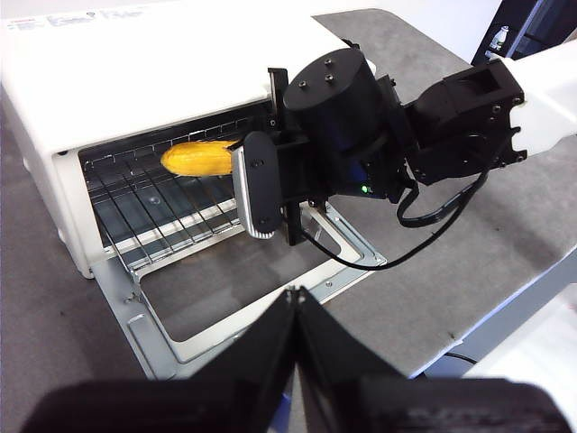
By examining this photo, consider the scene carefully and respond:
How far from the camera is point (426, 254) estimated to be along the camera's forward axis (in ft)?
1.872

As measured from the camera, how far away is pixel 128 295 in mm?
425

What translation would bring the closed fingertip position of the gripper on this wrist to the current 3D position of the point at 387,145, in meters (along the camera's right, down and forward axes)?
(0.064, -0.081, 0.168)

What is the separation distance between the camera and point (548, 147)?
0.935ft

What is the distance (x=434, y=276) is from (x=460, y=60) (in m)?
0.695

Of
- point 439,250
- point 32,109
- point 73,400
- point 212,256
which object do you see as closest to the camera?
point 73,400

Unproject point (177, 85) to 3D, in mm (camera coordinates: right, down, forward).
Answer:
(-109, -122, 380)

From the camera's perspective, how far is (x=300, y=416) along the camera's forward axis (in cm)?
40.7

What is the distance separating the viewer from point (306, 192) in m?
0.313

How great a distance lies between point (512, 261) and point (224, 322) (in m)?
0.424

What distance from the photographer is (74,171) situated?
0.329 meters

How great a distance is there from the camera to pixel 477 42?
5.391 feet

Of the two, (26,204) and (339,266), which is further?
(26,204)

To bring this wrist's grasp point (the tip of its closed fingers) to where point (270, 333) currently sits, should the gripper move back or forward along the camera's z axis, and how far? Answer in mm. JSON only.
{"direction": "back", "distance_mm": 26}

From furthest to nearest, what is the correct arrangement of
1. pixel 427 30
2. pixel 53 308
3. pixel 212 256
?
pixel 427 30 → pixel 212 256 → pixel 53 308

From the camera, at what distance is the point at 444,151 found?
29.1cm

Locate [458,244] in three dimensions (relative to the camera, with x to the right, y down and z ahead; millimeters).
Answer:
(236, 39, 595)

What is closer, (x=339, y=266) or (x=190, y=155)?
(x=190, y=155)

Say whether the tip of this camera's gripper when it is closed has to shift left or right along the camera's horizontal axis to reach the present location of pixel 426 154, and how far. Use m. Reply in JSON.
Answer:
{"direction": "right", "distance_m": 0.094}

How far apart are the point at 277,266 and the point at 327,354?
0.429 m

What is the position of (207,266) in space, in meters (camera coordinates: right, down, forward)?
(-0.106, 0.060, 0.498)

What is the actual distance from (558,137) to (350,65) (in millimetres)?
151

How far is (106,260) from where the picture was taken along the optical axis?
43.1 centimetres

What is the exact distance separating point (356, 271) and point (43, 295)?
341 millimetres

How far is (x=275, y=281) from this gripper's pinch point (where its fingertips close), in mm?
379

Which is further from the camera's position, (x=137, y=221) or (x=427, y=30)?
(x=427, y=30)

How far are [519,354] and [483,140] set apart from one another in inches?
13.09
